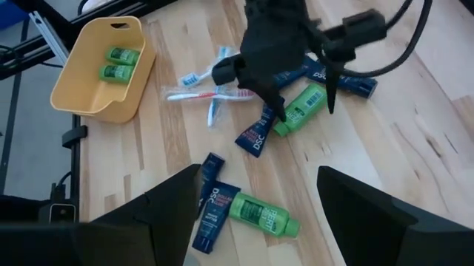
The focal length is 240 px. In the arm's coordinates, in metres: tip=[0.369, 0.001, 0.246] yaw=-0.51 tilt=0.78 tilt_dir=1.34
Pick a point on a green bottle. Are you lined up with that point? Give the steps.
Green bottle: at (261, 214)
Going straight down, the gripper lands at: (293, 213)
Error right in the picture: about -0.042 m
Error up in the picture: about -0.003 m
Picture right, in the arm's axes = (cos(yaw), sin(yaw)) = (cos(-0.51), sin(-0.51)) = (0.873, -0.488)
Picture up, in the arm's axes = (-sin(yaw), cos(yaw)) = (0.488, 0.873)
Move = error right * picture right + error up * picture up = -0.042 * (0.873, -0.488) + (-0.003) * (0.488, 0.873) = (-0.038, 0.018) m
Target = tip + move = (0.369, 0.001) + (-0.038, 0.018) = (0.331, 0.019) m
Length of the move = sqrt((-0.038)^2 + 0.018^2) = 0.042 m
Lined up (within 0.02 m)? 0.042 >= 0.02, so no
